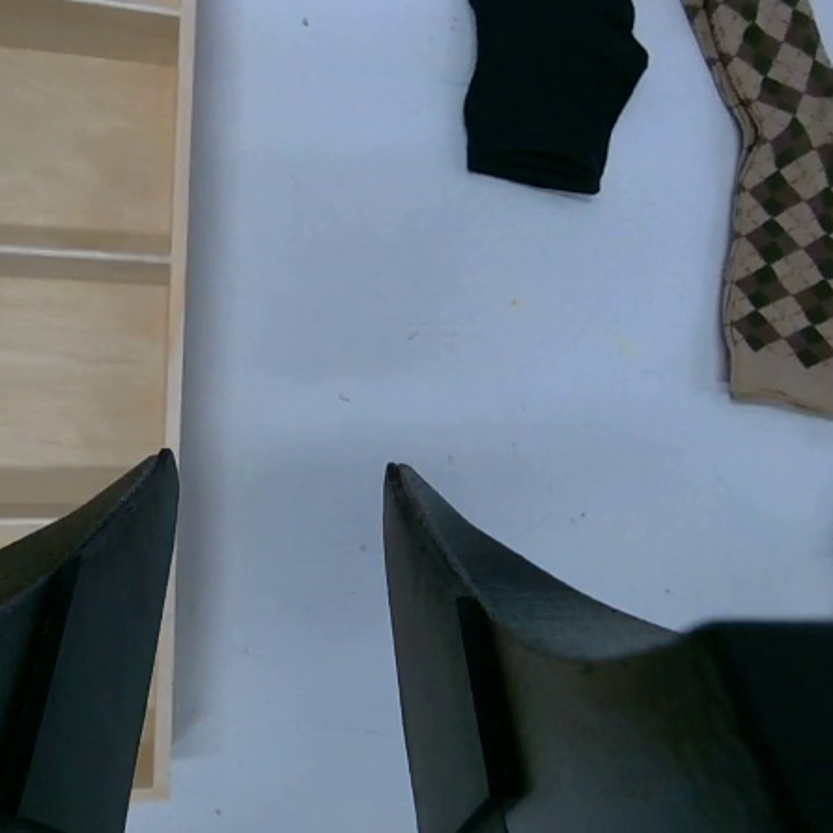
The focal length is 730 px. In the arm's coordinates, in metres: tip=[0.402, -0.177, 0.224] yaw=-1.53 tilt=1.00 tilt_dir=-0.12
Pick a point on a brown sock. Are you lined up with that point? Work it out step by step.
Brown sock: pixel (820, 127)
Going straight down, the gripper lands at: (197, 468)
Gap right in the image ≈ 0.350 m
Gap up in the image ≈ 0.198 m
Image right, in the arm's axes = (cos(yaw), sin(yaw)) = (cos(-1.53), sin(-1.53)) = (0.041, -0.999)
Image up, in the arm's axes = (-sin(yaw), cos(yaw)) = (0.999, 0.041)
Move = gap right * image right + gap up * image up = 0.350 * (0.041, -0.999) + 0.198 * (0.999, 0.041) = (0.212, -0.342) m
Goal = tip + move = (0.402, -0.177) + (0.212, -0.342) = (0.614, -0.519) m
Distance to move = sqrt(0.212^2 + (-0.342)^2) = 0.402 m
Lined up (within 0.02 m)? 0.402 >= 0.02, so no
